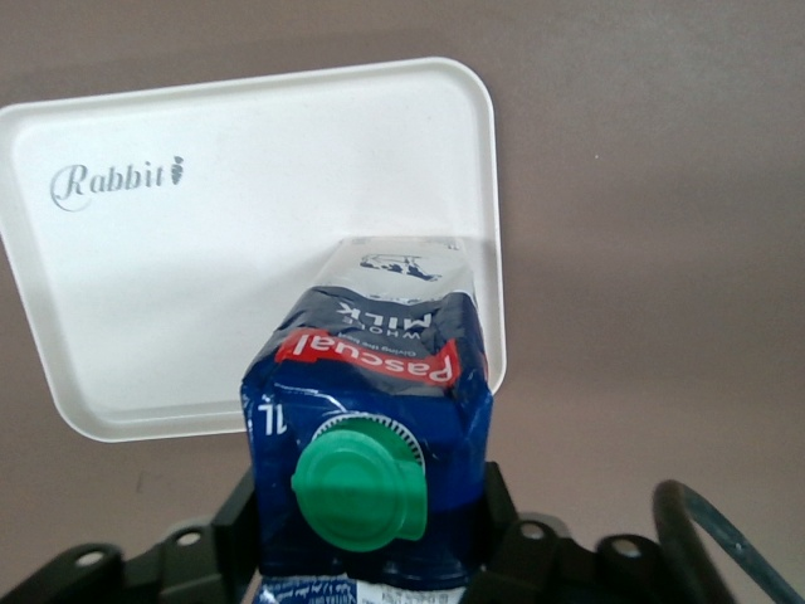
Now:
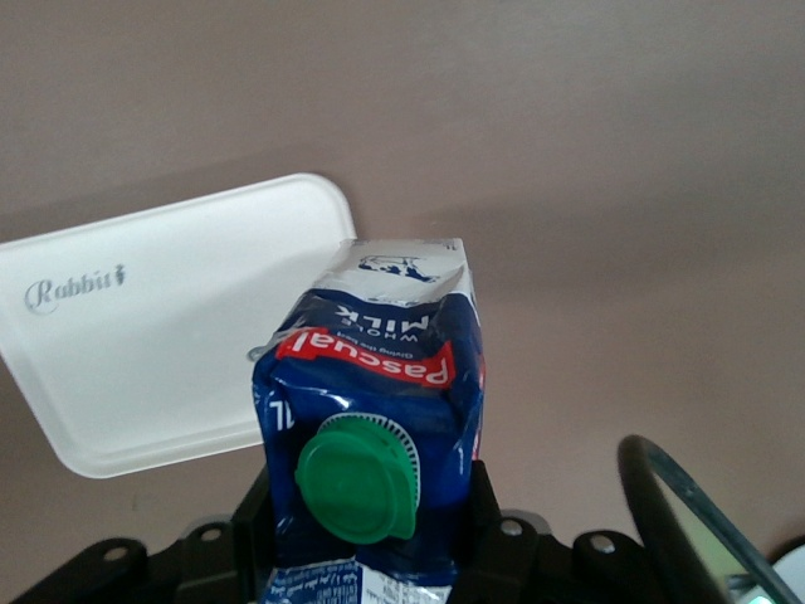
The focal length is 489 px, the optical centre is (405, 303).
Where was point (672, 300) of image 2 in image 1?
out of view
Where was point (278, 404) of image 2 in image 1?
moved
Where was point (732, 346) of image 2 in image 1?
out of view
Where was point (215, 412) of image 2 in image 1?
hidden
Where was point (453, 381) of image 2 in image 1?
moved
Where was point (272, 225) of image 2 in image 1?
[390, 126]
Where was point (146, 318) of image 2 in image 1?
[201, 234]
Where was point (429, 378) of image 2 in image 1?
moved
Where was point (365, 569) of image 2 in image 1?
moved
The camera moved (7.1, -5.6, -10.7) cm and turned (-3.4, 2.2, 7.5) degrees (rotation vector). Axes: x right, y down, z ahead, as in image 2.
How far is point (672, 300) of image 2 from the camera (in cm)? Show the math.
Match in image 1: out of view, so can't triangulate
Depth by eye ≈ 42.7 cm
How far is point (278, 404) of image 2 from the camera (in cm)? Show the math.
Match in image 1: it moved, so can't triangulate
Depth by eye ≈ 12.5 cm
